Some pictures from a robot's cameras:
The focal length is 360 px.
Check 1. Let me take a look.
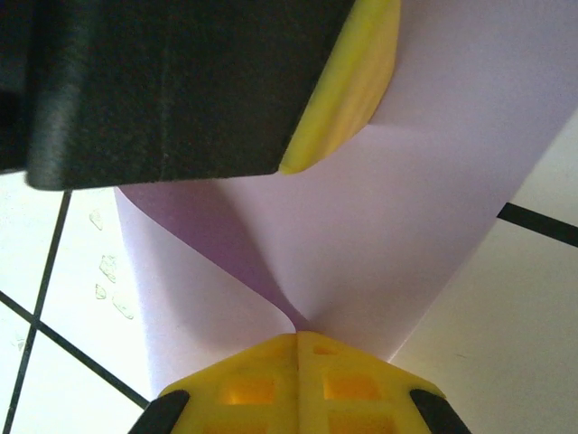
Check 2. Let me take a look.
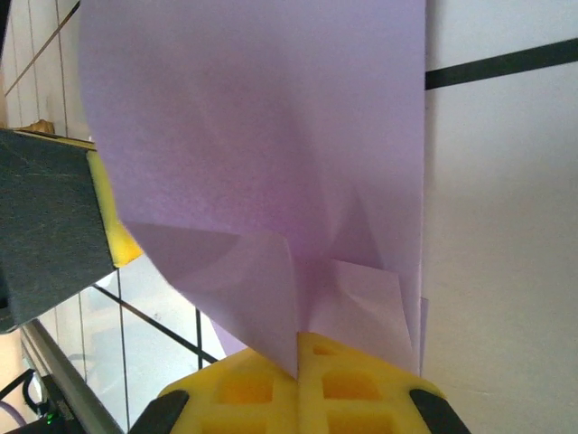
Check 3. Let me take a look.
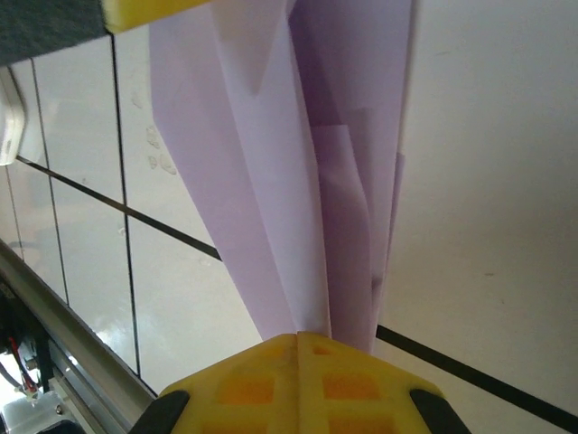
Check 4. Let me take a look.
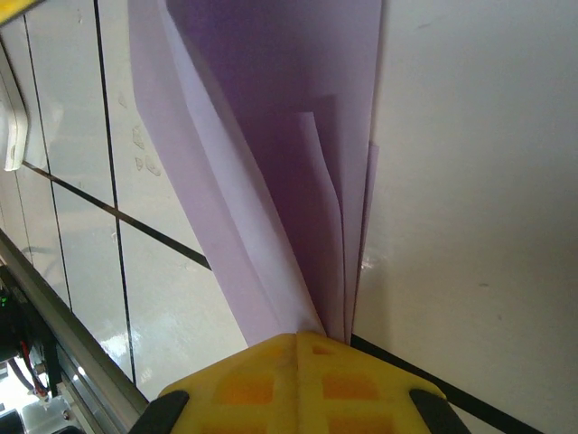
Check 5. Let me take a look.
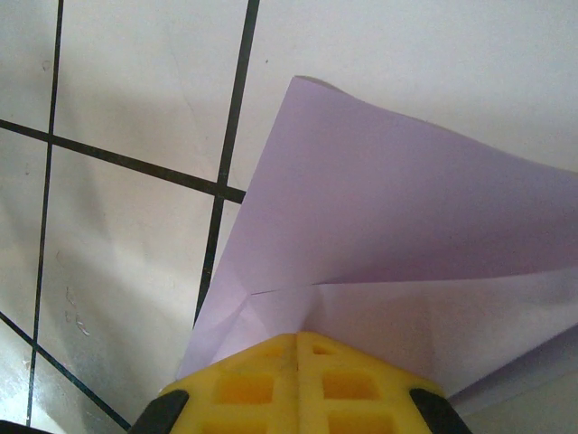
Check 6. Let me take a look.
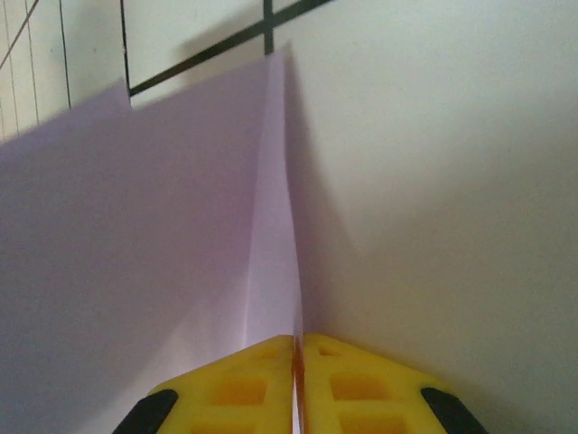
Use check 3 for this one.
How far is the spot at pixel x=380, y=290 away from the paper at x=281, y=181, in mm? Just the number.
37

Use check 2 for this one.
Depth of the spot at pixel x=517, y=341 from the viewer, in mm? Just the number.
71

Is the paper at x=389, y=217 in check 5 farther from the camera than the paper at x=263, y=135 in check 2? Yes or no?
No.

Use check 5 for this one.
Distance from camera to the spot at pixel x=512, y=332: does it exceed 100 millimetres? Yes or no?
No.

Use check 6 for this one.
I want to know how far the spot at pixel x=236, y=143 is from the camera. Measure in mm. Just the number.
104

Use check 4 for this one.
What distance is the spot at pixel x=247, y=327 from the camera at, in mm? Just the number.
111

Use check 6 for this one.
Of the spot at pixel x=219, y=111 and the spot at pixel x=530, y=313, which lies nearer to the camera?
spot at pixel x=530, y=313

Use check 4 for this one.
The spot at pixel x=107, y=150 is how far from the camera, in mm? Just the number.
157

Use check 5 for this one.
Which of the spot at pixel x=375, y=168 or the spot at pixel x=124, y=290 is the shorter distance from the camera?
spot at pixel x=375, y=168

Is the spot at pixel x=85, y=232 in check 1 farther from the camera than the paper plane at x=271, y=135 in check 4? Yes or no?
Yes.

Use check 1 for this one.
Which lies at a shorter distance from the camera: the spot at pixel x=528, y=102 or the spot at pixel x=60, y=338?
spot at pixel x=528, y=102

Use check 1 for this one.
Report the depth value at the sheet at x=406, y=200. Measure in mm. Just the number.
86

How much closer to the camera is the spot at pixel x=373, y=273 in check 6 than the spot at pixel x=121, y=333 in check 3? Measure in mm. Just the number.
123

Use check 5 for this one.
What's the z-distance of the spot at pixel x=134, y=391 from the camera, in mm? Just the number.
134

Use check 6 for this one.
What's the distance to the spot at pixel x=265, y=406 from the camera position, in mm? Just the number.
59

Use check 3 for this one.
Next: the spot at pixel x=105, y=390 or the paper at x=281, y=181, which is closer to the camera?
paper at x=281, y=181

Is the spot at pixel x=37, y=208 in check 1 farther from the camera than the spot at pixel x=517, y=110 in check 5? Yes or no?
Yes.

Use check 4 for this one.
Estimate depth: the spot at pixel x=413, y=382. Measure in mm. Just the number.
65

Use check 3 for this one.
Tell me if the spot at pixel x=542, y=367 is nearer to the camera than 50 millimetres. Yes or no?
No.

